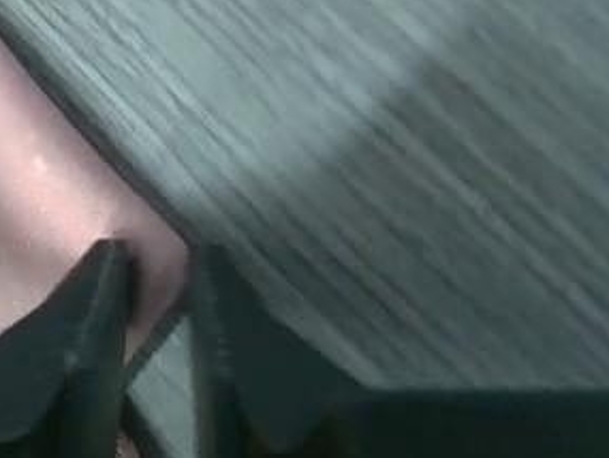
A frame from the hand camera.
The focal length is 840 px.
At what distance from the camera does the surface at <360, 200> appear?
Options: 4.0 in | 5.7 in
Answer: 5.7 in
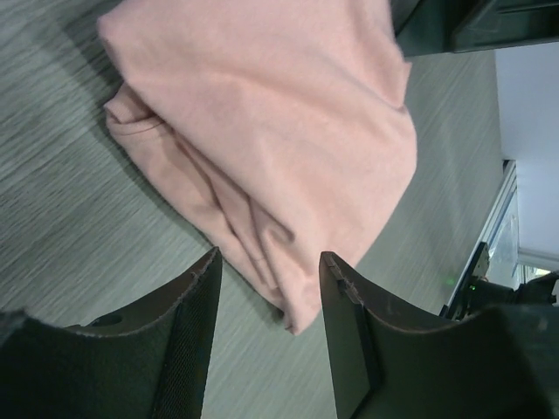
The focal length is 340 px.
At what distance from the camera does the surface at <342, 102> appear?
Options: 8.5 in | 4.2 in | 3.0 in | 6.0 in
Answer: 8.5 in
